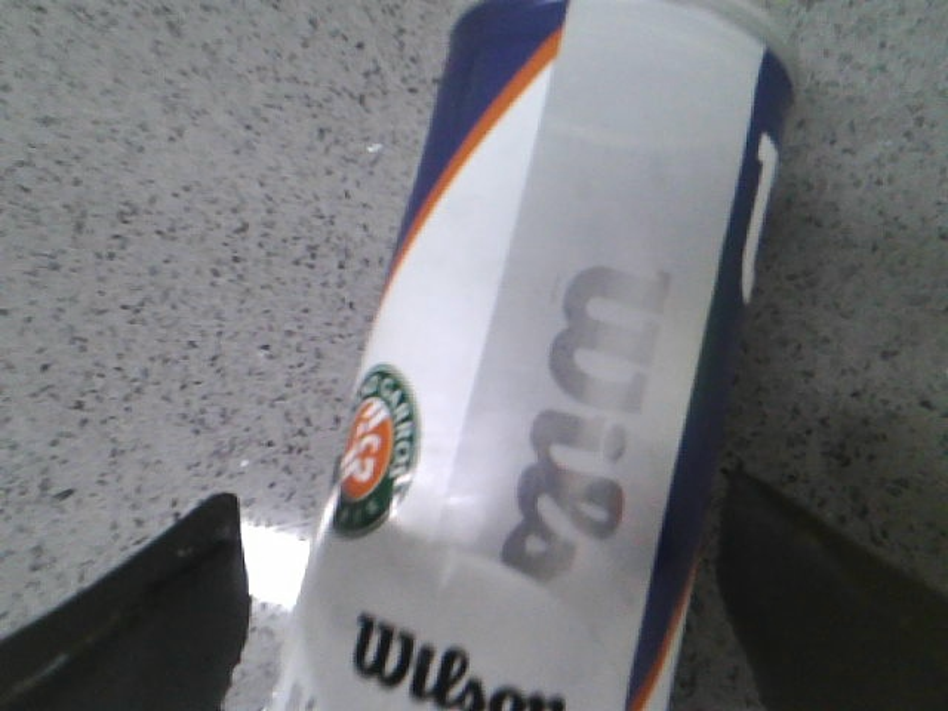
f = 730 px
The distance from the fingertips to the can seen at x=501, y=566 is 0.6 cm.
